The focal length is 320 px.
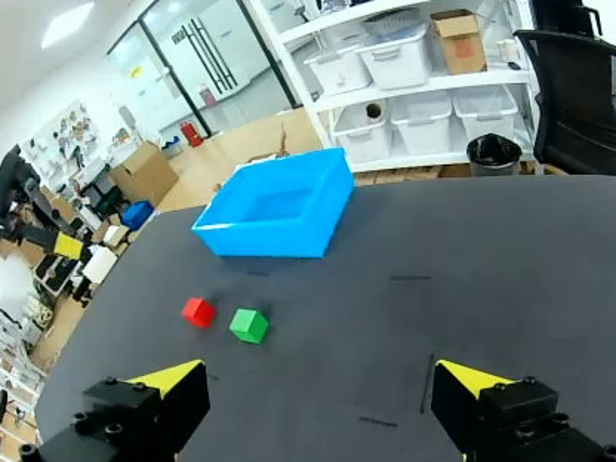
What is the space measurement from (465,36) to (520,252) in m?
1.150

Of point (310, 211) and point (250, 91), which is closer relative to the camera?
point (310, 211)

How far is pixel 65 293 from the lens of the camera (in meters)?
2.796

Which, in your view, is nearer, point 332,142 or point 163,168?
point 332,142

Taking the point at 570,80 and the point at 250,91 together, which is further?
the point at 250,91

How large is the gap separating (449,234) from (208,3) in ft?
13.085

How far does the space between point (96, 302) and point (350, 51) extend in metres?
1.386

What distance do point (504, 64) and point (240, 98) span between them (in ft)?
10.742

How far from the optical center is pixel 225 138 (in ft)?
11.811

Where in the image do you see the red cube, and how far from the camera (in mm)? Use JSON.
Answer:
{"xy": [197, 310], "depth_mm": 408}

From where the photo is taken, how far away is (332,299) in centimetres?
35.7

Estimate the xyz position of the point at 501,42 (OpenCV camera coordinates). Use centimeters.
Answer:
(82.6, -87.2, 101.0)

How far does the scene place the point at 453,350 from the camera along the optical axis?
0.810 ft

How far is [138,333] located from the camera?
47.8 centimetres

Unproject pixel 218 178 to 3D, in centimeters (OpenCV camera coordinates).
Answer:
(-79.8, -47.4, 269.5)

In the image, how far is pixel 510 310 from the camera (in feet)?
0.805

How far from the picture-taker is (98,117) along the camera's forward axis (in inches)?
140.17

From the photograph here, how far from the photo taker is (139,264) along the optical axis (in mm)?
664
